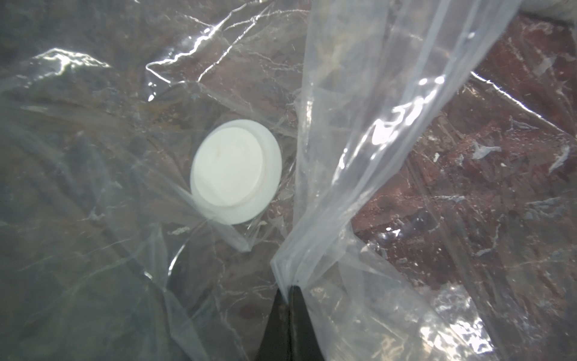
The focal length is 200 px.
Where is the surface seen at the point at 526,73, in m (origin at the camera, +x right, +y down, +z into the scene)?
(0.213, -0.088, 0.179)

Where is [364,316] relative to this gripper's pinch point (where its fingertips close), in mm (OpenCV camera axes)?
(47, 28, 28)

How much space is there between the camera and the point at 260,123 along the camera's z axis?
6.16 inches

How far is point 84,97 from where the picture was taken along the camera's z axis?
0.16m

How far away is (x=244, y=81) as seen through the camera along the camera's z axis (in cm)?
16.7

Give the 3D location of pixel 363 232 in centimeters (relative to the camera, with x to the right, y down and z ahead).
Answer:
(5.2, 3.4, 13.8)

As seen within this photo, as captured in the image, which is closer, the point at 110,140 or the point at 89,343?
the point at 89,343

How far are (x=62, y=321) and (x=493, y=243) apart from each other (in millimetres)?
276

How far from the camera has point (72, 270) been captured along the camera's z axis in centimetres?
12.4

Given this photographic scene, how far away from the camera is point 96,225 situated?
0.13 m

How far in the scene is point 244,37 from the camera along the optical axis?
17.9cm

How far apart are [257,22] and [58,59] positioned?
16.8 centimetres

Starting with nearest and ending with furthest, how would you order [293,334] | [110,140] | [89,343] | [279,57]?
1. [293,334]
2. [89,343]
3. [110,140]
4. [279,57]

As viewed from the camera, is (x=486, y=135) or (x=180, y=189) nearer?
(x=180, y=189)

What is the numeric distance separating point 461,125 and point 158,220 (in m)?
0.24

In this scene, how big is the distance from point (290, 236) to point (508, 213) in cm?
15.8

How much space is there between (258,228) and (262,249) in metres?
0.01

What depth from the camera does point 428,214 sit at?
0.467ft

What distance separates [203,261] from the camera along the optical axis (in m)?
0.13

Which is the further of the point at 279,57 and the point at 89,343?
the point at 279,57

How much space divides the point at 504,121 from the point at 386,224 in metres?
0.13

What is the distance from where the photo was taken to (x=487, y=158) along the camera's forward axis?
155 millimetres

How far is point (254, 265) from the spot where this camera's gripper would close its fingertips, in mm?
40

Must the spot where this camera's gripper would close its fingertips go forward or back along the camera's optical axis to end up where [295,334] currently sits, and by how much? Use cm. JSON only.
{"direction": "back", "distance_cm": 2.9}

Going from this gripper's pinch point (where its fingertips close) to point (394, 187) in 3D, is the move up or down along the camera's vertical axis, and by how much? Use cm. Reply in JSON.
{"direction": "up", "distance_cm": 4.4}

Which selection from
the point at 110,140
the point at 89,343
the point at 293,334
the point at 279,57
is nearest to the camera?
the point at 293,334

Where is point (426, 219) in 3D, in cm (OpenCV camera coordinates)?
(9.7, 2.7, 14.1)
